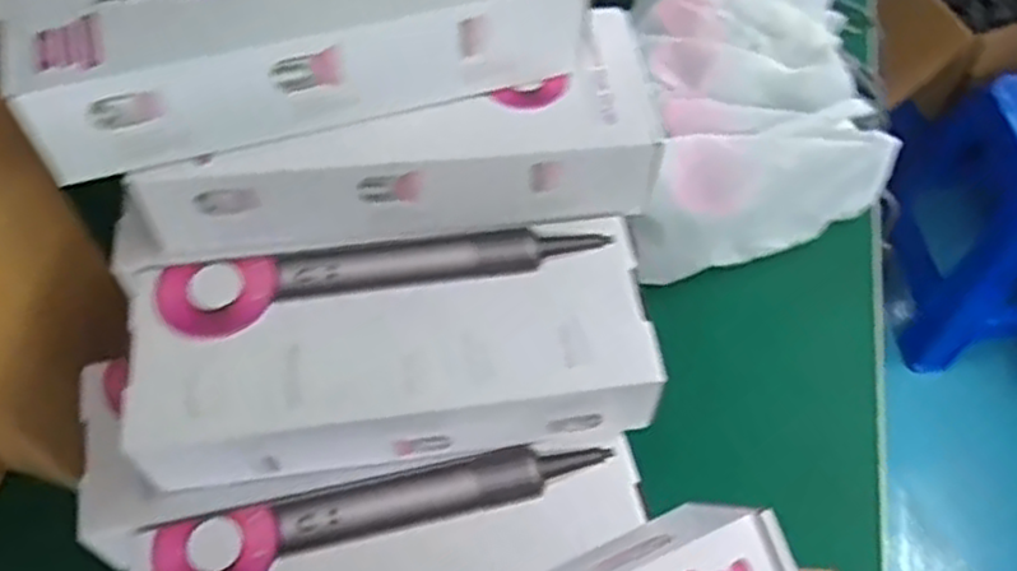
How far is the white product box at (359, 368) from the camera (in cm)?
62.1
